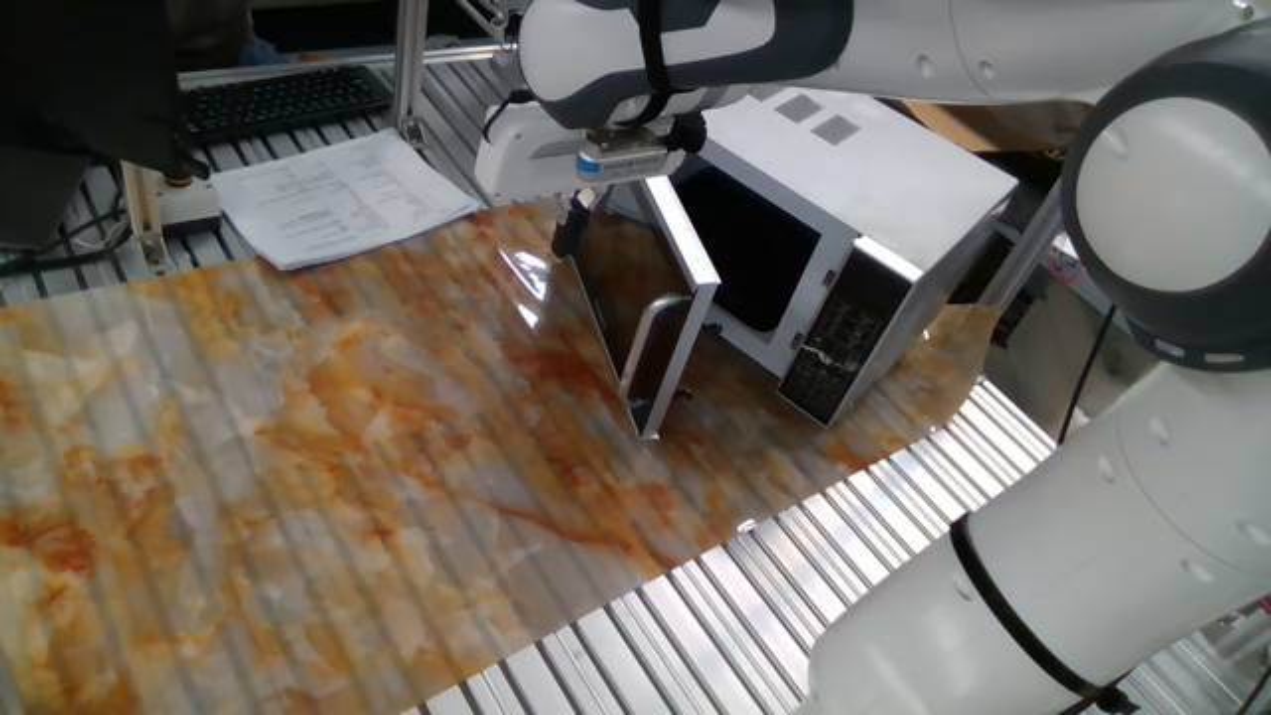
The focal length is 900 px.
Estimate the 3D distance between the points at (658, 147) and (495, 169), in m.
0.164
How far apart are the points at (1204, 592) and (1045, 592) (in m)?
0.070
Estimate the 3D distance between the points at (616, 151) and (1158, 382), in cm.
50.3
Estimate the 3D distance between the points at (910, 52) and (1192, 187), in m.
0.176
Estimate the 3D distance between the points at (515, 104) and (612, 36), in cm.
19.5
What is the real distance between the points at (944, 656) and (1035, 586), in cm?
6.2
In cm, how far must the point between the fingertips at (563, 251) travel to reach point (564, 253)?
1.2
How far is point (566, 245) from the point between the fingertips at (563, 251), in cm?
1.9
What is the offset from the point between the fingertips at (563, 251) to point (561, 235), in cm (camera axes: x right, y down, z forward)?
0.0, -1.2, -2.4
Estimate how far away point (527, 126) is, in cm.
72.4
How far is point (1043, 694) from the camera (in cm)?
46.8
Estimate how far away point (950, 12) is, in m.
0.417
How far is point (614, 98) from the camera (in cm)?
56.4
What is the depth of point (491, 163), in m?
0.739
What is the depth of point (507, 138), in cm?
72.1
